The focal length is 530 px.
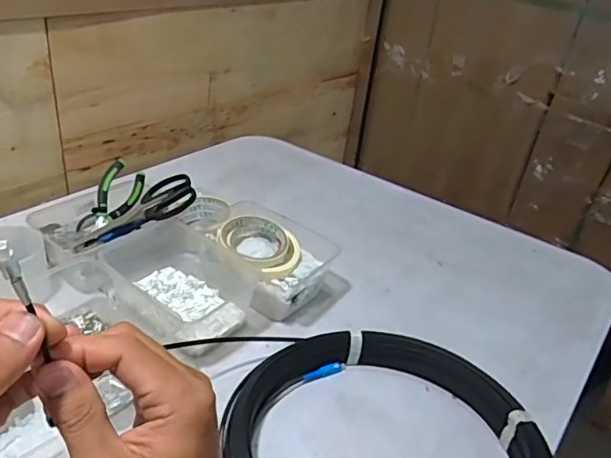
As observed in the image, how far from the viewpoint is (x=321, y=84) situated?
1.525 m

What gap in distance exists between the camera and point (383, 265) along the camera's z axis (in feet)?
2.498

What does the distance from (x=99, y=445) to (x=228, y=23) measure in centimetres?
103.2

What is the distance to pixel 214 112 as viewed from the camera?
121.1 cm

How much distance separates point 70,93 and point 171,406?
0.813 meters

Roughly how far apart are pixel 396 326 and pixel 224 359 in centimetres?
21.3

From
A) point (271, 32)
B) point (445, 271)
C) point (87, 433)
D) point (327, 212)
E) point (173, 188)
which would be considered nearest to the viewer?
point (87, 433)

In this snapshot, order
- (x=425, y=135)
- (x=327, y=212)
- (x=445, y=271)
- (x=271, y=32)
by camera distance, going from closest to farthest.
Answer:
(x=445, y=271), (x=327, y=212), (x=271, y=32), (x=425, y=135)

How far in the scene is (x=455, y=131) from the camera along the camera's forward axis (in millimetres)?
1485

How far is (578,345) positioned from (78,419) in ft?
1.951

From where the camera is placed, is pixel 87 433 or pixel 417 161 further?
pixel 417 161

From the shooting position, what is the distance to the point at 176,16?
3.335 feet

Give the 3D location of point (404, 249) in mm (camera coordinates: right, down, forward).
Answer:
(147, 32, 804)

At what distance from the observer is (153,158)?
1108 millimetres

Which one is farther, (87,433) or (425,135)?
(425,135)

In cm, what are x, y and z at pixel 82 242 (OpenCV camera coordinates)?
(-29.3, 1.8, 68.3)

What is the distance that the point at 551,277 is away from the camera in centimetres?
75.5

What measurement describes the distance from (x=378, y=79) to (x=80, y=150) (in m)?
0.923

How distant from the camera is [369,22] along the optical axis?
1542 mm

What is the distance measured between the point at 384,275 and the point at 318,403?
0.820 ft

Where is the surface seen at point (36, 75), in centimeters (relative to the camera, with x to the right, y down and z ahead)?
(-43.6, -24.8, 85.0)

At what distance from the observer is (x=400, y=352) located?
575 millimetres

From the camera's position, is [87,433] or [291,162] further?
[291,162]
